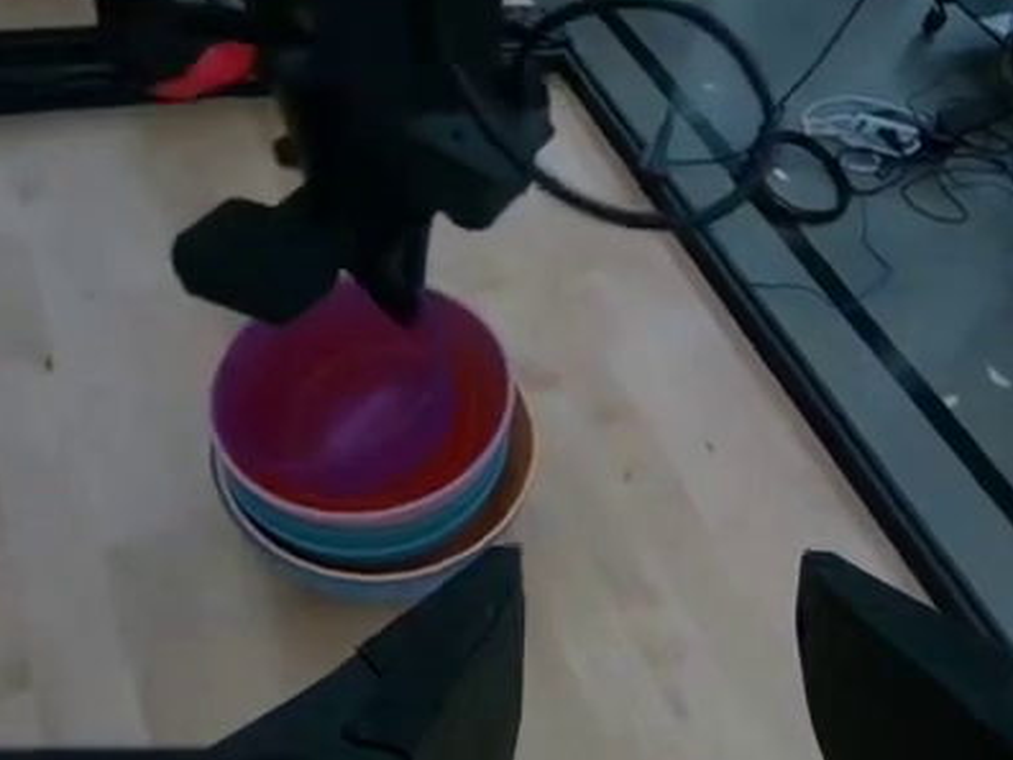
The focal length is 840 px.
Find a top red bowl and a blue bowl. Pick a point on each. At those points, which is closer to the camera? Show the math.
Top red bowl: at (364, 400), depth ≈ 46.5 cm
Blue bowl: at (364, 546), depth ≈ 40.5 cm
Depths: 40.5 < 46.5
Closer to the camera: blue bowl
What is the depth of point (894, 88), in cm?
256.4
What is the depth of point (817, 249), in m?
2.02
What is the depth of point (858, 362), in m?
1.83
